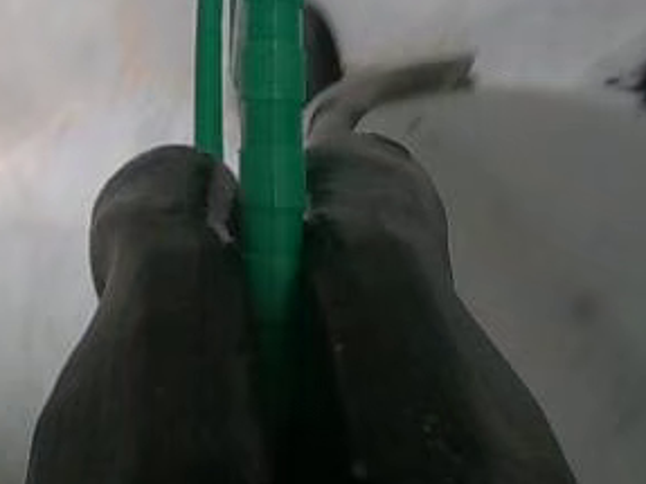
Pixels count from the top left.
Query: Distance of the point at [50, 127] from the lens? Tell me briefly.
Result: About 60.1 cm.
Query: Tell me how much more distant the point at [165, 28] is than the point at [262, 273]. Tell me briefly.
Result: by 50.9 cm
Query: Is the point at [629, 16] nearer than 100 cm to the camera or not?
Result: Yes
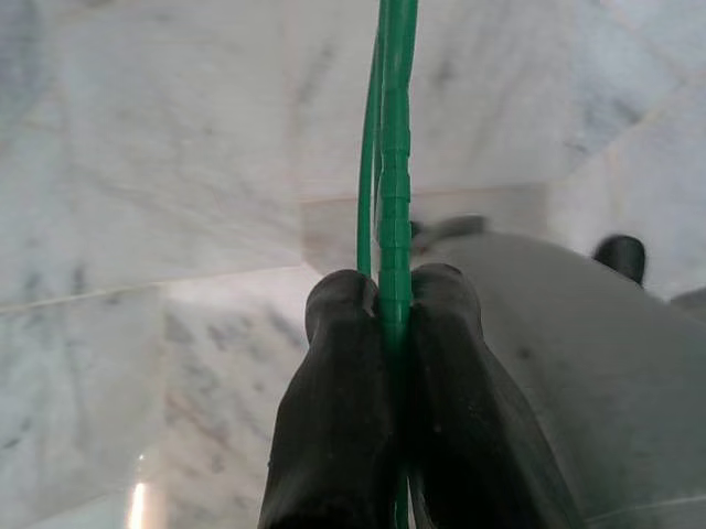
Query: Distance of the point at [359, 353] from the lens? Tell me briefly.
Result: About 6.6 cm.
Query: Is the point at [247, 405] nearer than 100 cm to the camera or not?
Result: Yes
